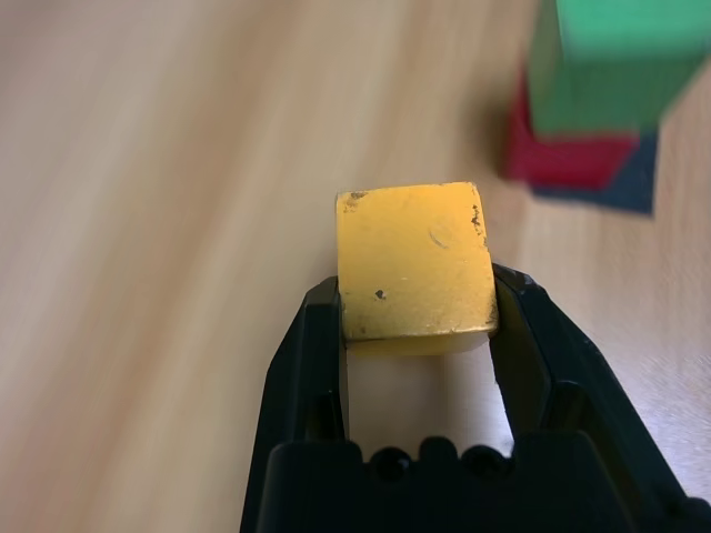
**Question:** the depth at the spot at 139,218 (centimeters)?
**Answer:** The spot at 139,218 is at a depth of 21.7 cm.

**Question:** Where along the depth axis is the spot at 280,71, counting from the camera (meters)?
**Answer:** From the lens, the spot at 280,71 is about 0.239 m away.

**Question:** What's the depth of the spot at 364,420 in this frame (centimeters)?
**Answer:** Looking through the camera, the spot at 364,420 is about 17.4 cm away.

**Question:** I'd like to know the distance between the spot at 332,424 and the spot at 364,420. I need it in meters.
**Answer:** The spot at 332,424 and the spot at 364,420 are 0.093 m apart.

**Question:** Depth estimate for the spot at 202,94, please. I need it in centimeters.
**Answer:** The depth of the spot at 202,94 is 24.1 cm.

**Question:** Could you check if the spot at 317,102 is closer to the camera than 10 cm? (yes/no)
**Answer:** No.

